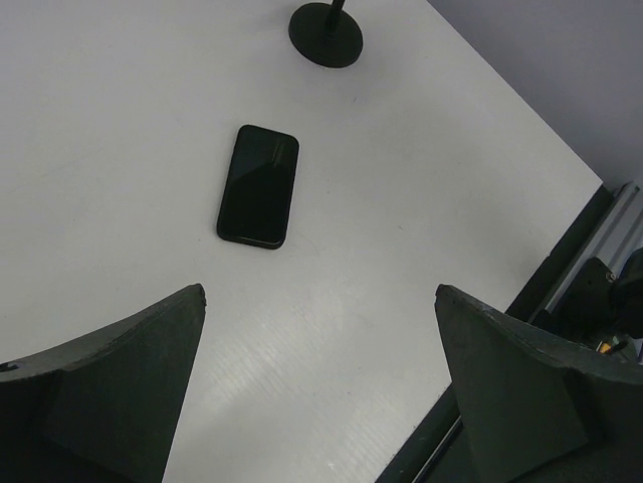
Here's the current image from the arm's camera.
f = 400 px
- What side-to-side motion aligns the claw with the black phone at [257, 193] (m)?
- 0.073m to the left, approximately.
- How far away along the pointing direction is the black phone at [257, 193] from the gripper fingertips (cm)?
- Something like 24.5cm.
